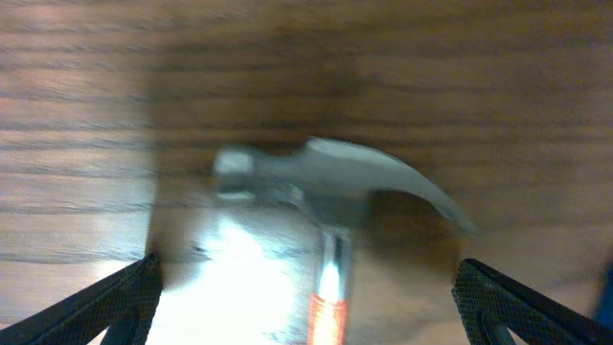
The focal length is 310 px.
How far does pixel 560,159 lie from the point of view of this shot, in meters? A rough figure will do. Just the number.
0.09
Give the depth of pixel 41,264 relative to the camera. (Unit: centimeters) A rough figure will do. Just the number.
10
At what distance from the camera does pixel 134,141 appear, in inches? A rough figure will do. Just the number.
3
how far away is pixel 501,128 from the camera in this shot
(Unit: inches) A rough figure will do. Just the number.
3
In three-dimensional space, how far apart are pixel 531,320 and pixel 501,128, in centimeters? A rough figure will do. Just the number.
5
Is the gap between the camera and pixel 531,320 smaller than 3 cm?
no
